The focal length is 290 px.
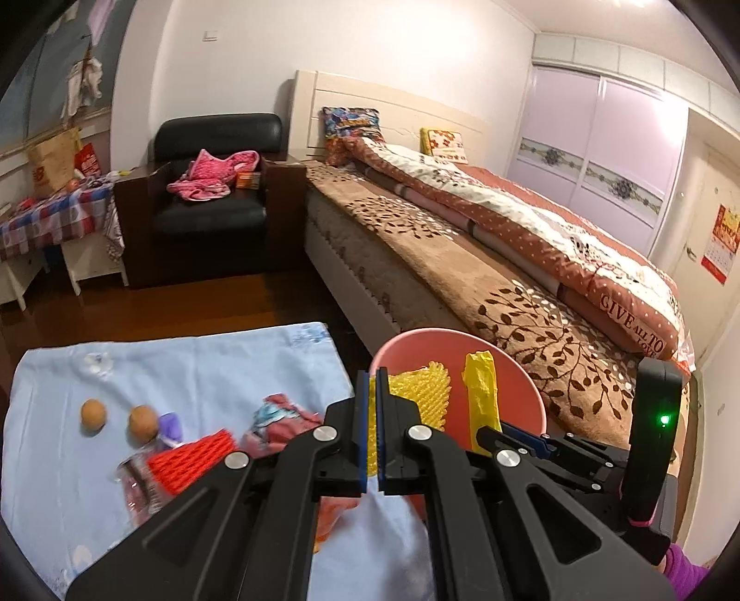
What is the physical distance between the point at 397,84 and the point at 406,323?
187.0cm

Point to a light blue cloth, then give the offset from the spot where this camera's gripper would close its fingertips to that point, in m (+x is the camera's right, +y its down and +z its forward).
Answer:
[208, 365], offset (-0.192, 0.037, 0.161)

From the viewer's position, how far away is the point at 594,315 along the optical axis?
482mm

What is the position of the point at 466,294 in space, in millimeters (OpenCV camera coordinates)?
(188, -21, 541)

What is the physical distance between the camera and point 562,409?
343mm

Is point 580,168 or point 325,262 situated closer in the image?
point 325,262

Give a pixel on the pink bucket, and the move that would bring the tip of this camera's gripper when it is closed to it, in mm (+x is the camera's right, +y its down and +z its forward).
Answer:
(517,379), offset (201, 68, 214)

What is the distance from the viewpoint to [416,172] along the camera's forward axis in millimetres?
1002

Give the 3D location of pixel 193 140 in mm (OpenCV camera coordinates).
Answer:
(-996, -920, 1162)

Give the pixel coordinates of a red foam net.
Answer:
[194,460]

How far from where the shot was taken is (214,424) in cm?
24.3

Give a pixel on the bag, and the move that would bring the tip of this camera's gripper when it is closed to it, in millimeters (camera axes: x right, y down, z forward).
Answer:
(480,398), offset (91, 42, 84)

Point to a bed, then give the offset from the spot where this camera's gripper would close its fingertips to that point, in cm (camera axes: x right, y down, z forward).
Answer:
(508, 259), offset (36.0, -15.4, 55.0)

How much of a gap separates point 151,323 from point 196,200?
0.583 meters

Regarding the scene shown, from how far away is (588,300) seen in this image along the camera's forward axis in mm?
487

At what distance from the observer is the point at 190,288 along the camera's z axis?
1146mm

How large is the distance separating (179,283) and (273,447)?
4.176ft

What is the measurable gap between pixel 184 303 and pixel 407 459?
1.294 m

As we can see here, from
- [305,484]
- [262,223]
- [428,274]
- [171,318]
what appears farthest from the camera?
[262,223]

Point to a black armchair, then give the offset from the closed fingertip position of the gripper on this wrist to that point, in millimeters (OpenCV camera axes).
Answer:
(210, 219), offset (-694, -402, 919)

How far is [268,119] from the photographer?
4.536 feet

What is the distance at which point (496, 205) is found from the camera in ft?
2.283

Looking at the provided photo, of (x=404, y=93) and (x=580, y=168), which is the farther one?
(x=580, y=168)
